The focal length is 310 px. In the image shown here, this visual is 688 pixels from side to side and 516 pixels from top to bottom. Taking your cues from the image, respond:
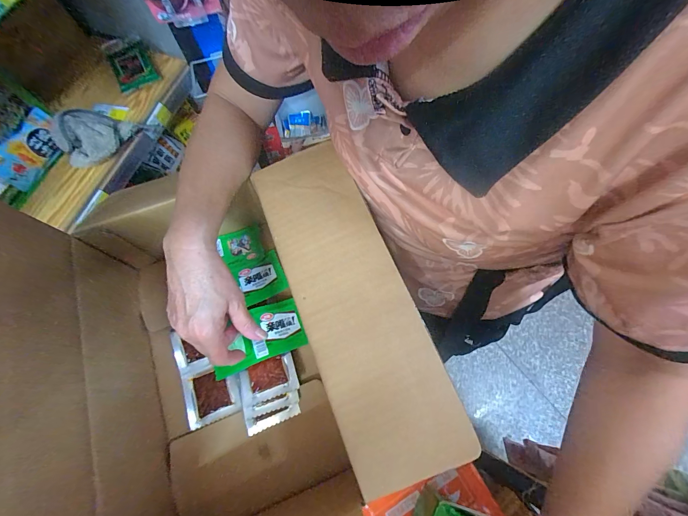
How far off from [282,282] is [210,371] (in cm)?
15.1

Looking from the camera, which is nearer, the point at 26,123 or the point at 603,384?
the point at 603,384

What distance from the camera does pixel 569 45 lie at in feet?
0.475

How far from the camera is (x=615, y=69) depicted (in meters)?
0.135

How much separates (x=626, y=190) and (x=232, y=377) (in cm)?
42.6

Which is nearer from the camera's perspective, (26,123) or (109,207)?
(109,207)

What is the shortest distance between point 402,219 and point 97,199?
24.54 inches

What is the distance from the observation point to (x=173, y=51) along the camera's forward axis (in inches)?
29.61

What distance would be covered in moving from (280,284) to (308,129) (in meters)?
0.684

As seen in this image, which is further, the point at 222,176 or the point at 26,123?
the point at 26,123

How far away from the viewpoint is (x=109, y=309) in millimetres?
376

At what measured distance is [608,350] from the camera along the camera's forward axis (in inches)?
11.22

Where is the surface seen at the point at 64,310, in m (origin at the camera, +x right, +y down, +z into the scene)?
(-0.281, 0.053, 0.314)

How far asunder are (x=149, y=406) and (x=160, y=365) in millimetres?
57

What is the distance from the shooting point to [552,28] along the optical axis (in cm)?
14.7

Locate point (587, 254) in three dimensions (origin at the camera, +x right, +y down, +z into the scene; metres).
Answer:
(0.167, -0.002, 0.214)

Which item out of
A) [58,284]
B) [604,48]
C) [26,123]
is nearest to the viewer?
[604,48]

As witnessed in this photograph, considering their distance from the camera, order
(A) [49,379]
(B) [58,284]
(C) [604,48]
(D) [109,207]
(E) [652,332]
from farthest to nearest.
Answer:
(D) [109,207], (B) [58,284], (A) [49,379], (E) [652,332], (C) [604,48]

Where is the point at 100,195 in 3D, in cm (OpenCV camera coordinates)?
(-48.0, -12.3, 61.4)

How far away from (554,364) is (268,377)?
84.0cm

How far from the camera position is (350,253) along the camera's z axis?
0.327 m

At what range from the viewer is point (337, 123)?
291 mm

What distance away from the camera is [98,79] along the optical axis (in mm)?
792
